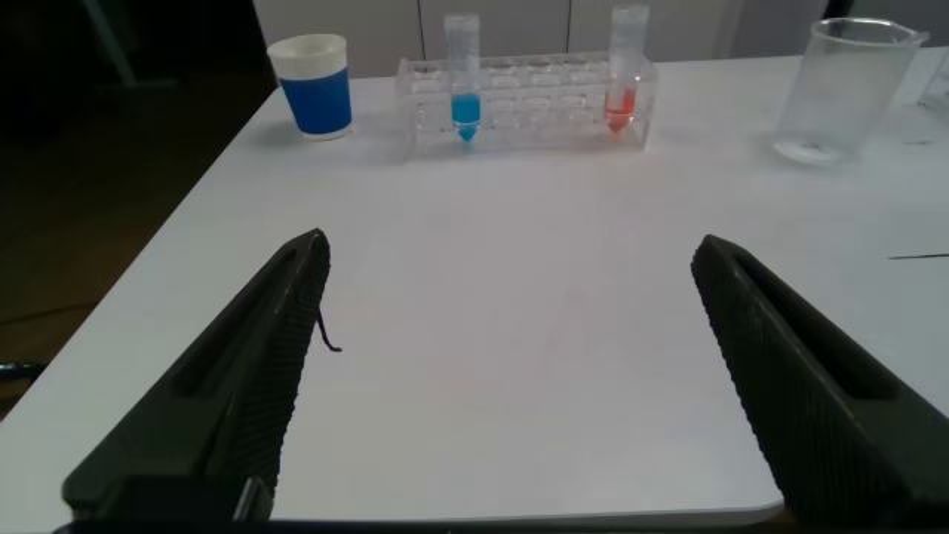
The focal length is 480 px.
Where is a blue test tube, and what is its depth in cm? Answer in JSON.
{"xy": [463, 24], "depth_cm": 41.5}
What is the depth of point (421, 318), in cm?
31.0
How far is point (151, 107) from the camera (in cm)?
261.2
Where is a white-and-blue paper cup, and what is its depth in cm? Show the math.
Position in the image: (307, 57)
Edge pixels: (306, 36), (313, 140)
Apparent size = sqrt((313 - 306)^2 + (140 - 36)^2) = 104 px
True size ≈ 10.6 cm
Depth = focal length * true size / apparent size = 480 * 10.6 / 104 = 48.9 cm
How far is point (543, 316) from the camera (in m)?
0.306
